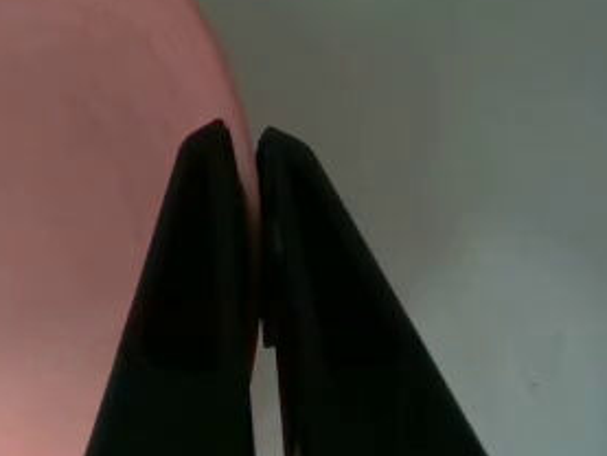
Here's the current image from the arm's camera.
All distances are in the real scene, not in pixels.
distance the spot at (340, 25) and the spot at (88, 194)
=> approx. 12.1 centimetres
Where along the depth axis is the spot at (88, 194), counting from the camera?
=> approx. 14.6 centimetres
What's the depth to the spot at (424, 408)?
=> approx. 8.1 centimetres
please estimate depth for the spot at (546, 242)
=> approx. 18.0 centimetres
Depth reading at the spot at (340, 25)?
=> approx. 23.4 centimetres
Range to the spot at (136, 27)?
=> approx. 13.6 centimetres
